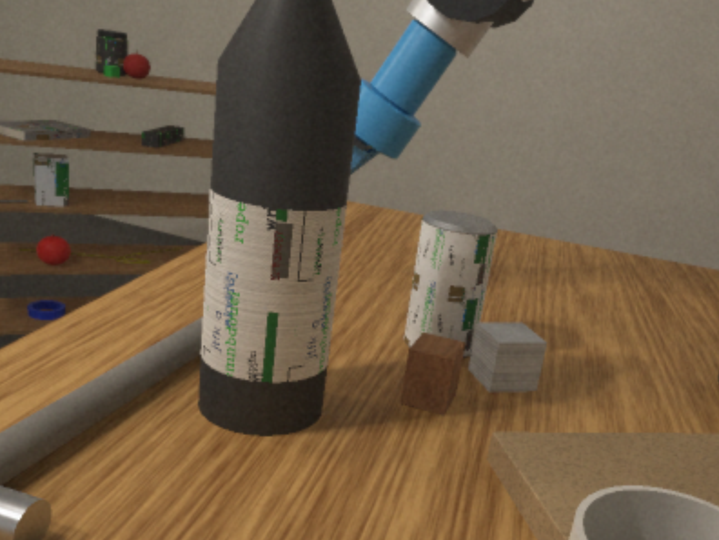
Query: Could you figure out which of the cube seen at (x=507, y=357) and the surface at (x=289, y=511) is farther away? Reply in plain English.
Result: From the camera's viewpoint, the farther of the cube seen at (x=507, y=357) and the surface at (x=289, y=511) is the cube seen at (x=507, y=357).
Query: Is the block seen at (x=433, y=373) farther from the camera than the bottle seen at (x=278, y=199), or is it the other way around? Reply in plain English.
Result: Of the block seen at (x=433, y=373) and the bottle seen at (x=278, y=199), the one sitting further away is the block.
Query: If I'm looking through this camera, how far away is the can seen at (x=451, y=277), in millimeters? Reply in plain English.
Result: The can seen at (x=451, y=277) is at a depth of 652 millimetres.
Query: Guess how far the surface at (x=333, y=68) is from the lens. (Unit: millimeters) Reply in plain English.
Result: As far as I can tell, the surface at (x=333, y=68) is 461 millimetres from the camera.
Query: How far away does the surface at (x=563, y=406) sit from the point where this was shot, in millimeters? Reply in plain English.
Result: The photo places the surface at (x=563, y=406) at a depth of 616 millimetres.
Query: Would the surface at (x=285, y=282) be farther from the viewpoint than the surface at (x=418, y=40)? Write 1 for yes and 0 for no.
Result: 0
